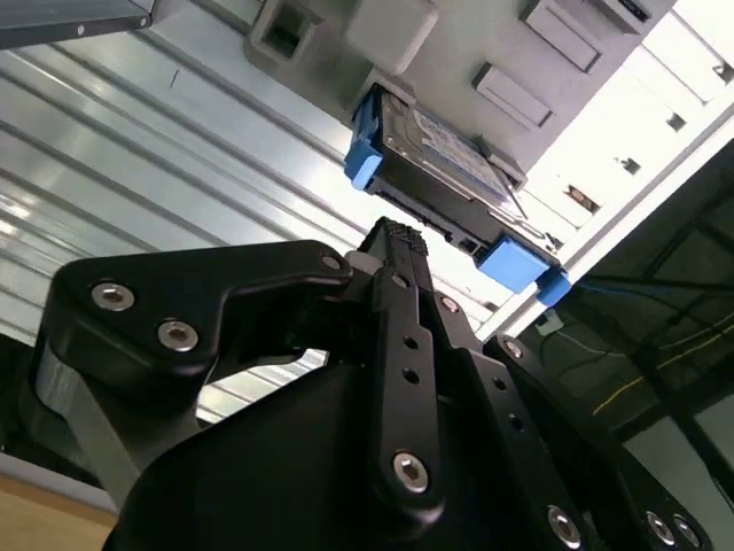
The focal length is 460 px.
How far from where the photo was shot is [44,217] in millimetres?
379

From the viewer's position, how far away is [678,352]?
1.451 m

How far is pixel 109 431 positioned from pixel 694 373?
6.059ft

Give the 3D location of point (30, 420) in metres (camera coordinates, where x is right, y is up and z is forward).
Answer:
(-0.058, -0.026, 0.078)

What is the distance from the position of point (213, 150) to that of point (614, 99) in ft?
0.964

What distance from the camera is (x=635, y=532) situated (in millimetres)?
77

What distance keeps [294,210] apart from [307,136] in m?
0.063

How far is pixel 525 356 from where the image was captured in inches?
4.52

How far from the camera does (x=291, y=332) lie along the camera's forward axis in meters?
0.106

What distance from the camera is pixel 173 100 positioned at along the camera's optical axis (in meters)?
0.326

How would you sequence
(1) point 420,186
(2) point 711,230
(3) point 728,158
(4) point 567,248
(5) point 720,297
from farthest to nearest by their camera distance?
(5) point 720,297
(2) point 711,230
(3) point 728,158
(4) point 567,248
(1) point 420,186

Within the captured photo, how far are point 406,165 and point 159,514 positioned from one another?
15.8 centimetres

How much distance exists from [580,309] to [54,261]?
135.3 cm

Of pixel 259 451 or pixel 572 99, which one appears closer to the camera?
pixel 259 451

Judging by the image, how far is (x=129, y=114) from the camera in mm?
332

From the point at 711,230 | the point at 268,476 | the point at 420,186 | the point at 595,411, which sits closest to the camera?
the point at 268,476

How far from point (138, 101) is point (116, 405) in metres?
0.323

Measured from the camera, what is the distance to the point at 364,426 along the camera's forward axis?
73 millimetres

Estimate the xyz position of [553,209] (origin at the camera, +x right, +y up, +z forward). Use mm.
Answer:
(151, 51, 364)

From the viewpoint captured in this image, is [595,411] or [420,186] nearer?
[420,186]

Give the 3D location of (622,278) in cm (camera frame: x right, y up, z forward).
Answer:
(73.9, -1.4, 129.7)

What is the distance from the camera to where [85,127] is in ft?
1.110

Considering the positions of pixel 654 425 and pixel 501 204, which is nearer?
pixel 501 204
